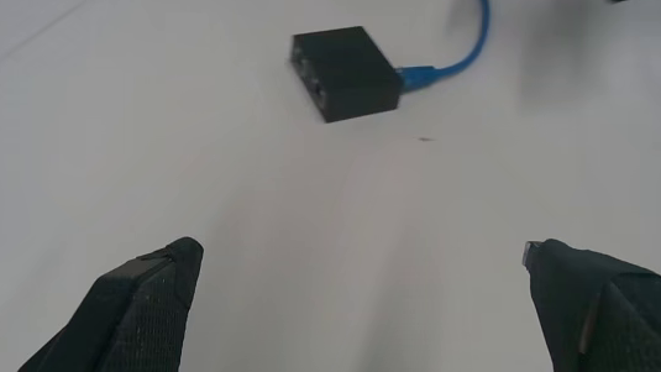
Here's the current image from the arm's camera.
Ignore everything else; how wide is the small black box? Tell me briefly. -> From the image, the width of the small black box is estimated at 1.8 inches.
